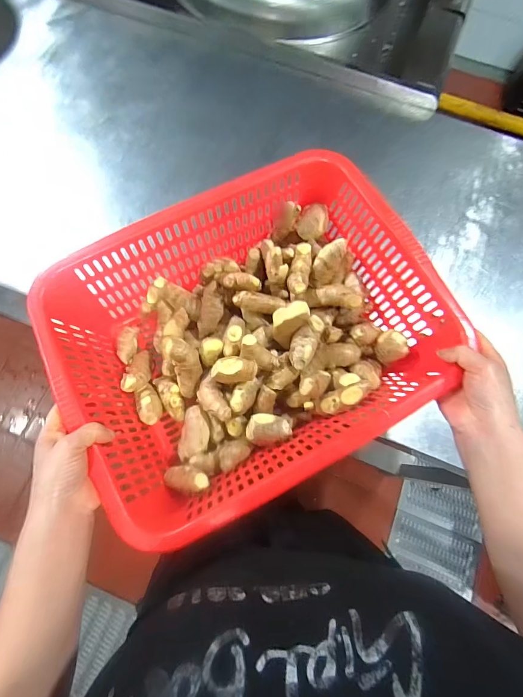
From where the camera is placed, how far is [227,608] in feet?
0.789

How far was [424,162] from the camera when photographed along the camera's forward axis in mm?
619

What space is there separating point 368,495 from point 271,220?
109.6 centimetres

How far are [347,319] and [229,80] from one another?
0.516m

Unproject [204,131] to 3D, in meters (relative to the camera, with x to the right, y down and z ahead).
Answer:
(-0.102, -0.384, 0.611)

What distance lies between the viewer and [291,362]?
441 millimetres

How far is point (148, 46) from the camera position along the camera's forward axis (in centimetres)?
66.9

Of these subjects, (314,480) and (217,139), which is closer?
(217,139)

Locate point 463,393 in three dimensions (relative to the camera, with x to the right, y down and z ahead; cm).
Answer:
(20.3, 4.6, 36.1)

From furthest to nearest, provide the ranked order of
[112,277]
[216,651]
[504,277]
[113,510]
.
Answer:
[504,277]
[112,277]
[113,510]
[216,651]

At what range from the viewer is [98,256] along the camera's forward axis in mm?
401

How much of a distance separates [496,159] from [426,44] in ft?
0.949

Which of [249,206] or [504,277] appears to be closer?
[249,206]

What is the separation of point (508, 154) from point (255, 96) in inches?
18.05

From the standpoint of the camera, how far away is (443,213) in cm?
59.6

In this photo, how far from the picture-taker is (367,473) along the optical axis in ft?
4.142

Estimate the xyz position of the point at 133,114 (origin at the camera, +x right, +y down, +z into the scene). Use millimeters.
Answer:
(-234, -426, 623)

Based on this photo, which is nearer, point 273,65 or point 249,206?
point 249,206

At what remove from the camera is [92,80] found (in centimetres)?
64.5

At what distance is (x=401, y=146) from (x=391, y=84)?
0.406ft

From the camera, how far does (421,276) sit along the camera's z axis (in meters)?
0.411

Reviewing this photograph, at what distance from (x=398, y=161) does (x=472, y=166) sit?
0.124m

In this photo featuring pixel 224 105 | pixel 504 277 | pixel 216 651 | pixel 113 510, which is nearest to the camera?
pixel 216 651
